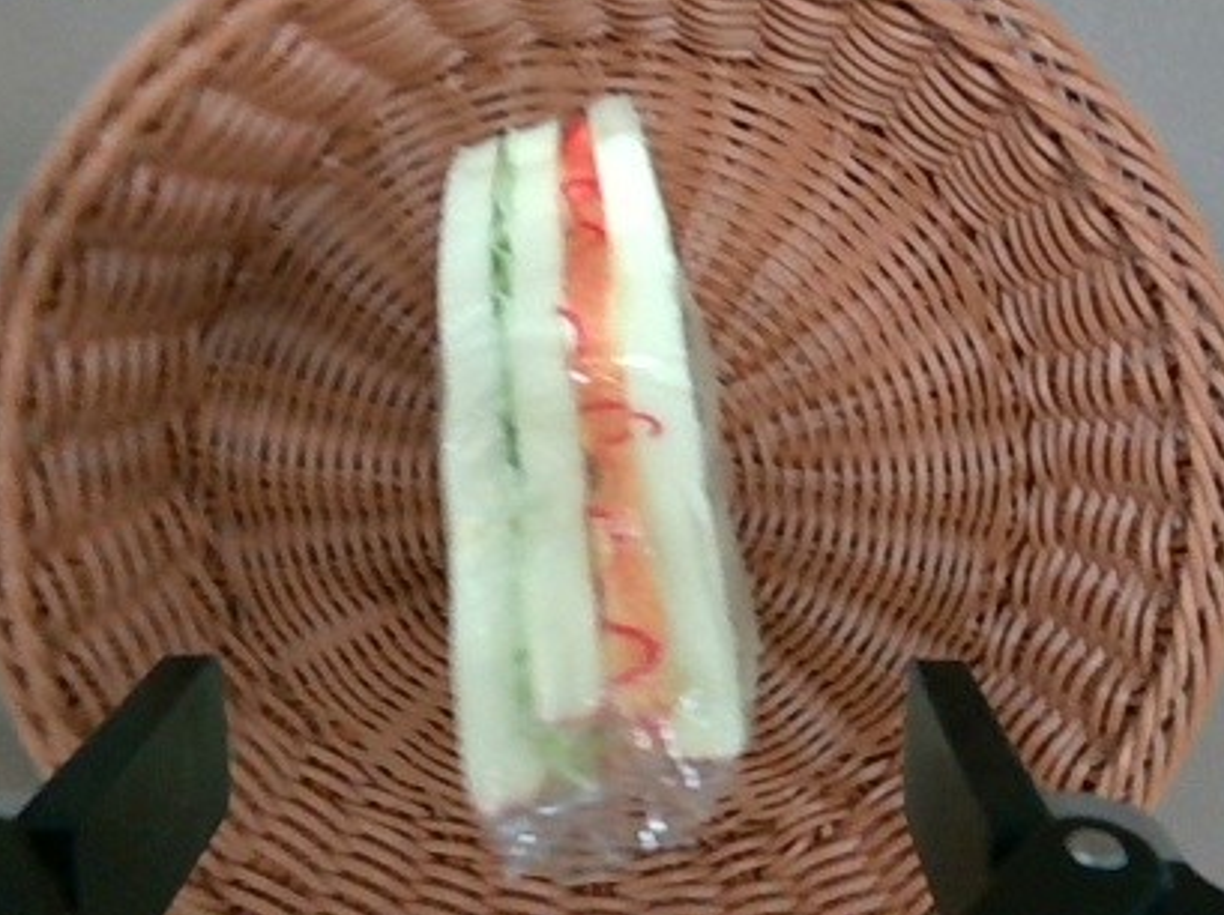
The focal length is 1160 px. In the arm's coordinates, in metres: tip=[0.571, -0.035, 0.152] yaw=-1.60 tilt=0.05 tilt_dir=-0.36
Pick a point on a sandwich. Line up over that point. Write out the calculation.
Sandwich: at (585, 467)
Spot straight below the gripper: (585, 580)
Error right in the image ~ 0.000 m
Error up in the image ~ 0.016 m
Image right, in the arm's axes = (cos(yaw), sin(yaw)) = (cos(-1.60), sin(-1.60)) = (-0.029, -1.000)
Image up, in the arm's axes = (-sin(yaw), cos(yaw)) = (1.000, -0.029)
Move = error right * image right + error up * image up = 0.000 * (-0.029, -1.000) + 0.016 * (1.000, -0.029) = (0.016, 0.000) m
New position = tip + move = (0.571, -0.035) + (0.016, 0.000) = (0.587, -0.035) m
Distance to move = sqrt(0.016**2 + 0.000**2) = 0.016 m
Lined up already (within 0.02 m)? 0.016 < 0.02, so yes
